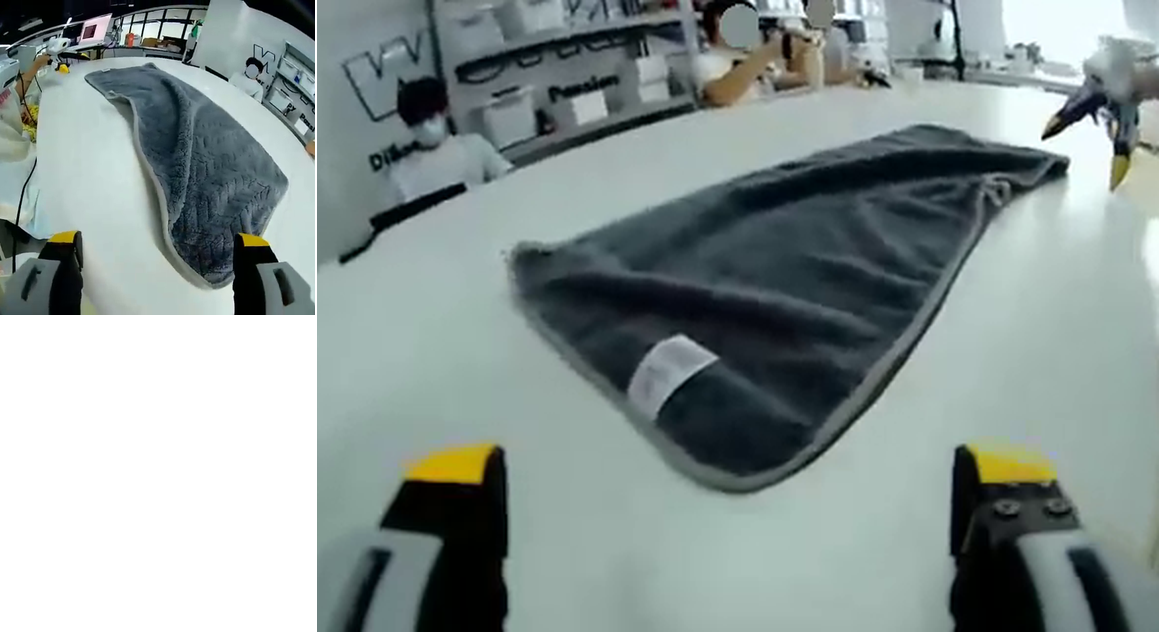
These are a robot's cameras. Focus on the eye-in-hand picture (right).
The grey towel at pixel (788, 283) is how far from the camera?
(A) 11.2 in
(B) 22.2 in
(A)
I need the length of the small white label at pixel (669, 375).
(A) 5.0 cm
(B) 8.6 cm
(A)
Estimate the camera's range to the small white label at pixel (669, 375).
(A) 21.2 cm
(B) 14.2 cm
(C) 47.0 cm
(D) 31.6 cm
(A)
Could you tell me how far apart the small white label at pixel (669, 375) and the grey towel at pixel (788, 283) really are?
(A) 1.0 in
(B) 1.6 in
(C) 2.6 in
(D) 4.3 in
(D)
